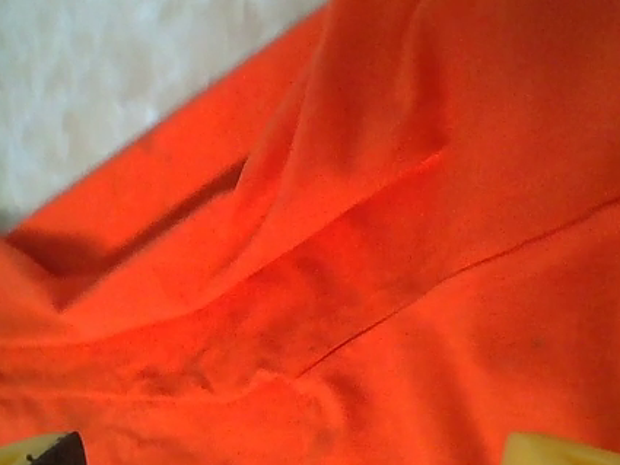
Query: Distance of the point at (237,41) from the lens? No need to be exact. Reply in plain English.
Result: It's roughly 255 millimetres from the lens.
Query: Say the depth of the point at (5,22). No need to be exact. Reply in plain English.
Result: Around 382 millimetres.
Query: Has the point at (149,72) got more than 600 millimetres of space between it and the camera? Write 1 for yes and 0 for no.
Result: 0
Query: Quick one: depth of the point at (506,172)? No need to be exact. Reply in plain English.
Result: Its depth is about 164 millimetres.
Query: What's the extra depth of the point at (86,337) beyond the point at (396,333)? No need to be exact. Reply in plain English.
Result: The point at (86,337) is farther by 97 millimetres.
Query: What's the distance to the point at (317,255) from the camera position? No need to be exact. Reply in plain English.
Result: Approximately 221 millimetres.
